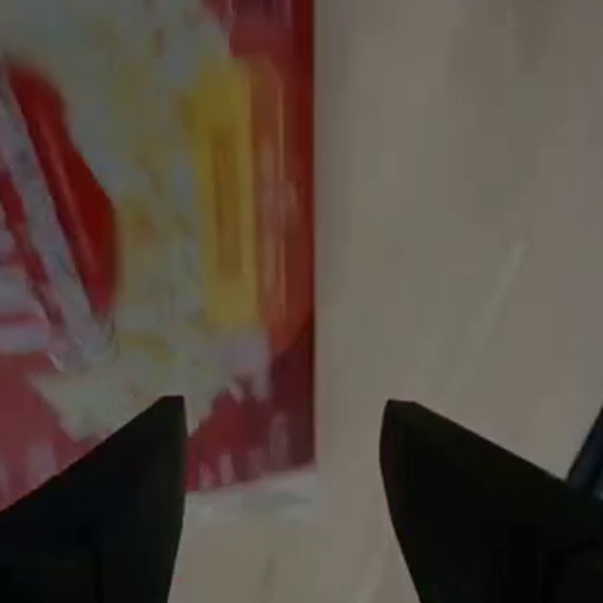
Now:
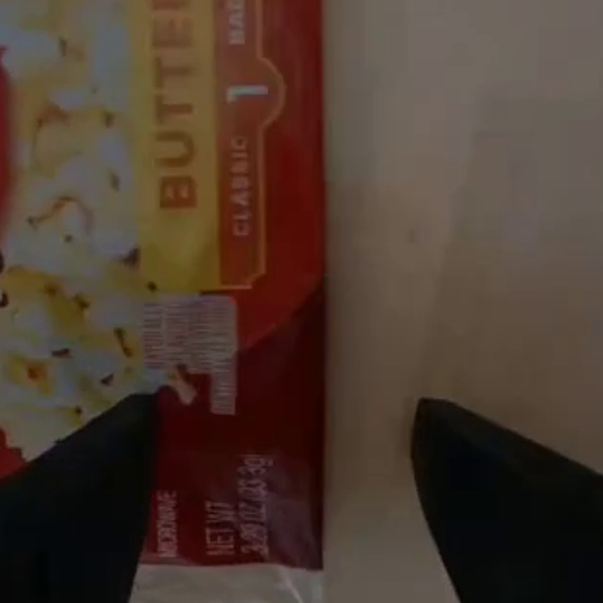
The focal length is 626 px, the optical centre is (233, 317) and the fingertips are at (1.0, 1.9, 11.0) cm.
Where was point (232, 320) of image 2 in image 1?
[265, 343]
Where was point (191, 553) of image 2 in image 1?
[240, 477]
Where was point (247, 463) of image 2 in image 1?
[274, 421]
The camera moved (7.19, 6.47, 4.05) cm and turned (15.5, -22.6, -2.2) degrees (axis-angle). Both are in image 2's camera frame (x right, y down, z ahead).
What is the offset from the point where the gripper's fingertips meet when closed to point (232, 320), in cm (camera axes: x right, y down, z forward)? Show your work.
Same point in image 1: (265, 343)
Lens distortion: small
Corrected for the turn = (265, 343) rotated by (-15.5, 22.6, 2.2) degrees = (538, 541)
Disparity in x = 538 - 232 = 306 px
Pixels from centre = 538 - 233 = 305 px
Depth = (focal length * move right - pixels from centre * move ahead) / disparity = (626 * 7.19 - 305 * 4.05) / 306 = (4500.94 - 1235.25) / 306 = 3265.69 / 306 = 10.7 cm
Right of the camera = (x - centre x) * depth / focal length = (232 - 233) * 10.7 / 626 = 0.0 cm
Down from the camera = (y - centre y) * depth / focal length = (320 - 317) * 10.7 / 626 = 0.1 cm
Offset = (right, down, depth) - fingertips = (0.0, 0.1, 10.7) - (1.0, 1.9, 11.0) = (-1.0, -1.8, -0.3) cm
Would closing now pinch that exact spot? no
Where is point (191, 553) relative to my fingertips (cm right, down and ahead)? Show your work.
Same point in image 1: (240, 477)
Lens distortion: small
Corrected for the turn = (240, 477) rotated by (-15.5, 22.6, 2.2) degrees = (510, 710)
Disparity in x = 510 - 191 = 319 px
Pixels from centre = 510 - 233 = 277 px
Depth = (focal length * move right - pixels from centre * move ahead) / disparity = (626 * 7.19 - 277 * 4.05) / 319 = (4500.94 - 1121.85) / 319 = 3379.09 / 319 = 10.6 cm
Right of the camera = (x - centre x) * depth / focal length = (191 - 233) * 10.6 / 626 = -0.7 cm
Down from the camera = (y - centre y) * depth / focal length = (553 - 317) * 10.6 / 626 = 4.0 cm
Offset = (right, down, depth) - fingertips = (-0.7, 4.0, 10.6) - (1.0, 1.9, 11.0) = (-1.7, 2.1, -0.4) cm
Would closing now pinch that exact spot? no
